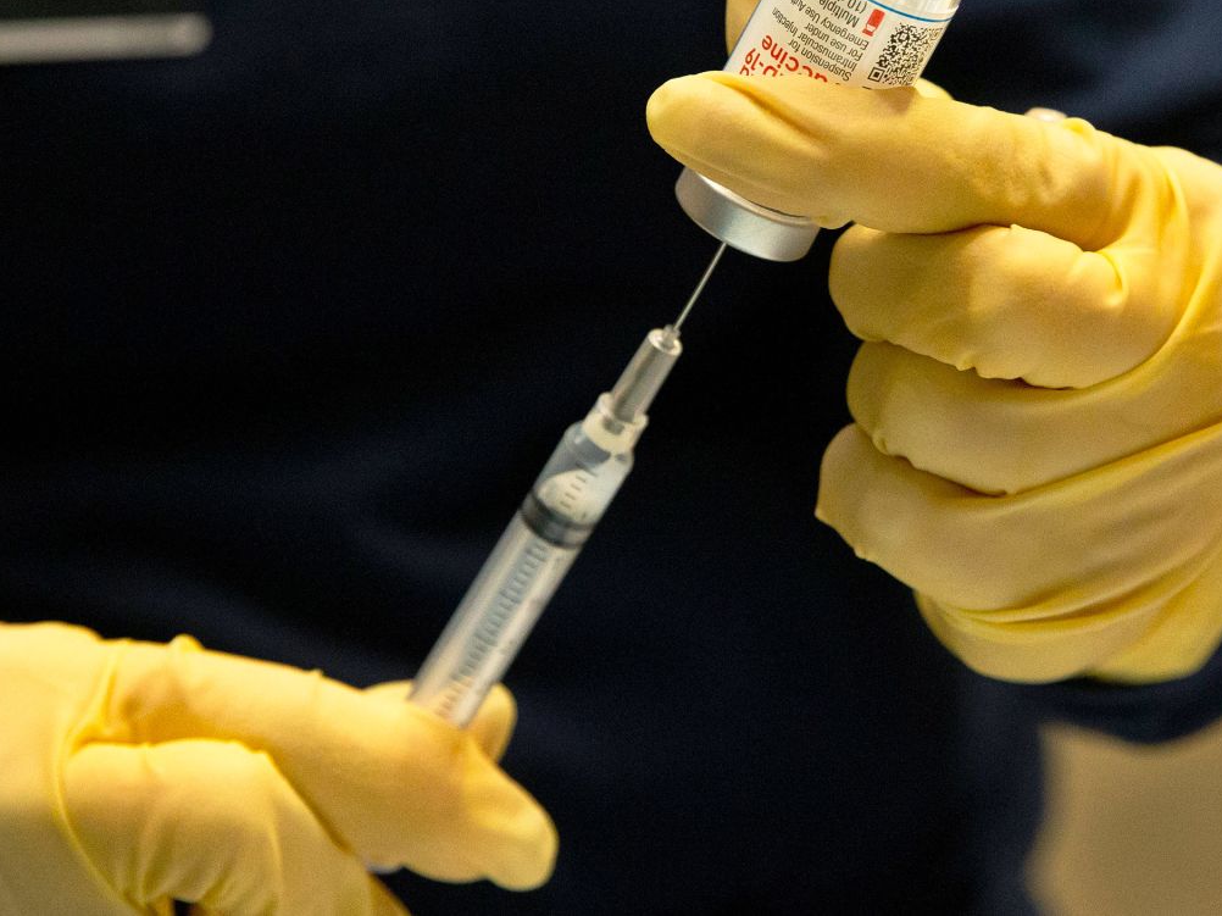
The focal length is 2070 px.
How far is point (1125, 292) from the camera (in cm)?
27.6
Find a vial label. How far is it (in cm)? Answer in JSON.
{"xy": [829, 29], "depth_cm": 25.2}
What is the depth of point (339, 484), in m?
0.342
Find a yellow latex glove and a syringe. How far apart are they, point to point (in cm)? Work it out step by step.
Yellow latex glove: at (1029, 361), depth ≈ 27.4 cm
Syringe: at (545, 536), depth ≈ 30.7 cm
Difference across the image ≈ 7.2 cm
Depth difference = 30.7 - 27.4 = 3.3 cm
Distance = sqrt(difference across the image^2 + depth difference^2) = sqrt(7.2^2 + 3.3^2) = 7.9 cm
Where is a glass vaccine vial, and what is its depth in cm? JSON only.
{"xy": [834, 35], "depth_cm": 25.2}
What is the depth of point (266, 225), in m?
0.332
